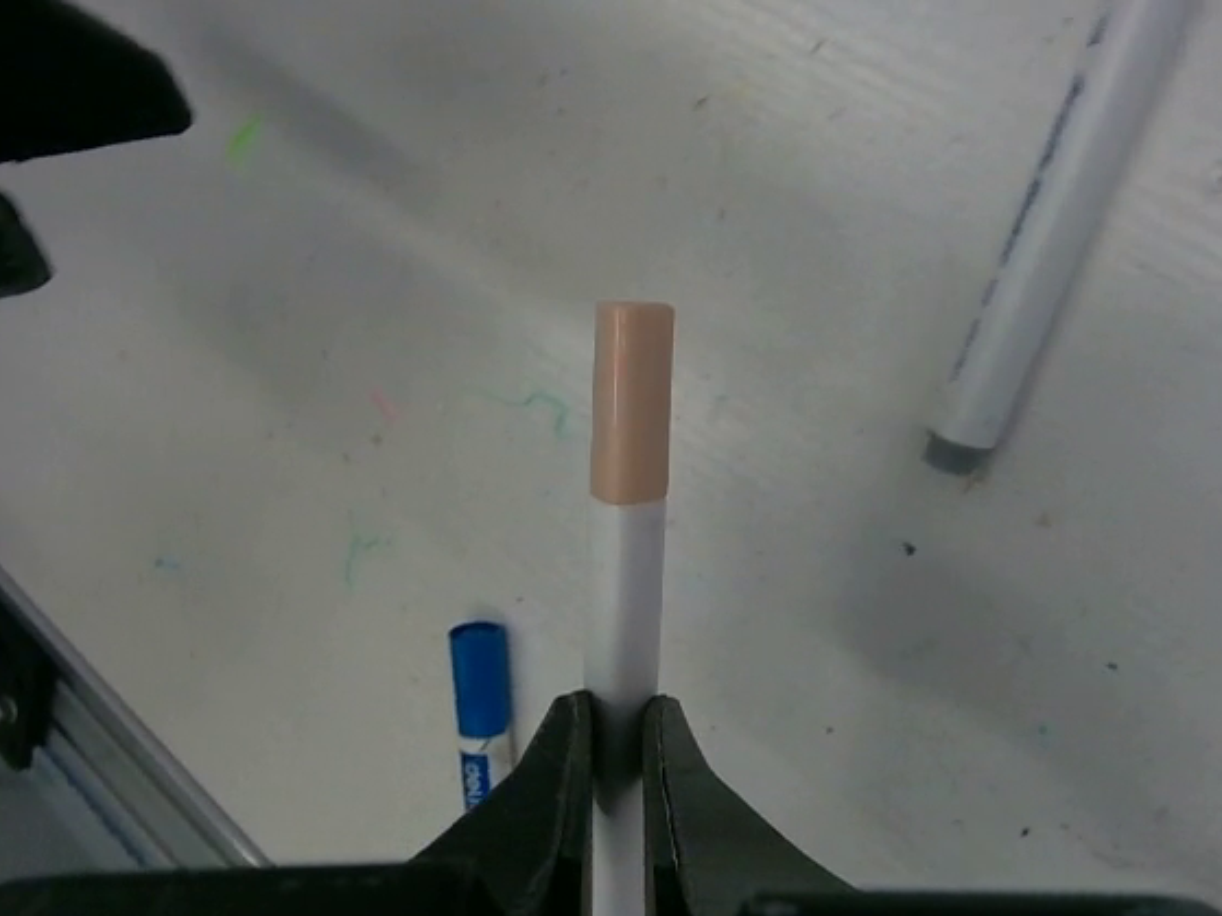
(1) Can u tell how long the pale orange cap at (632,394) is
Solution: Roughly 29 millimetres.
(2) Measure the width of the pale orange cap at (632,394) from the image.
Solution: Roughly 11 millimetres.
